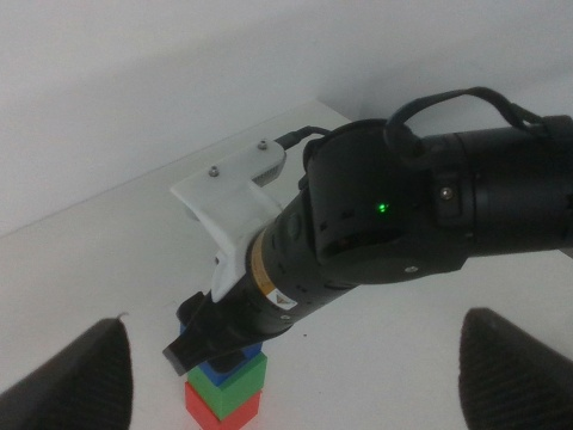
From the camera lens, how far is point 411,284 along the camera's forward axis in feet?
2.267

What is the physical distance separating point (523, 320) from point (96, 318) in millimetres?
508

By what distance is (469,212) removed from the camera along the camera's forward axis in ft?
0.732

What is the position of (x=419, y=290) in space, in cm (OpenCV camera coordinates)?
(16.7, 9.6, 68.5)

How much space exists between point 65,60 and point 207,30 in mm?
202

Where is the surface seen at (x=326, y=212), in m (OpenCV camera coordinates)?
(0.017, -0.001, 0.235)

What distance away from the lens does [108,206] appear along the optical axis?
0.746 meters

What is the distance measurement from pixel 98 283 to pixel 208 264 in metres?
0.134

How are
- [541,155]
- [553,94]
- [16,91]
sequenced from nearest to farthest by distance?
[541,155], [16,91], [553,94]

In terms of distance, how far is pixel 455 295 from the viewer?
2.250ft

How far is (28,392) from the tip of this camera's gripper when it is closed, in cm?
5.5

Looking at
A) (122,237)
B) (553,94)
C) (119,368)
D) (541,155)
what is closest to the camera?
(119,368)

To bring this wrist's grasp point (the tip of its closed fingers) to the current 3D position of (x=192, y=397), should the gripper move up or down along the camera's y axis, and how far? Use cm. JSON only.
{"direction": "down", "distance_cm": 13.8}

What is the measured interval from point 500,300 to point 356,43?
1.763 ft

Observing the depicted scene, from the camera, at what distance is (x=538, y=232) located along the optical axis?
0.744 ft

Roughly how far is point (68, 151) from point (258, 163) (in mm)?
423

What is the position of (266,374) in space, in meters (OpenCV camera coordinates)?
(-0.021, 0.170, 0.577)

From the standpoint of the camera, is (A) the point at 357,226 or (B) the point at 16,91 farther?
(B) the point at 16,91

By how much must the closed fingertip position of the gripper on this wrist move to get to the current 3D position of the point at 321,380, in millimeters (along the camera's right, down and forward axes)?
(36, 145, 459)

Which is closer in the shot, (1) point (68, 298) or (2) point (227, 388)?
(2) point (227, 388)

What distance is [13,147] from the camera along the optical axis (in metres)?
0.620

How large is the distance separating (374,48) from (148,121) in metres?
0.455

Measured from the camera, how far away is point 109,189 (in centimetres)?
76.1

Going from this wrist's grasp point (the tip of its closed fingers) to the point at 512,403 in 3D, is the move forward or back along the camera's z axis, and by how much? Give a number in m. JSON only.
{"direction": "back", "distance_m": 0.023}

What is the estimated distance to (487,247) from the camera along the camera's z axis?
233 mm

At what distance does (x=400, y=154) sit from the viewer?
0.763 ft

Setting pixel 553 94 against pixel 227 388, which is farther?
pixel 553 94
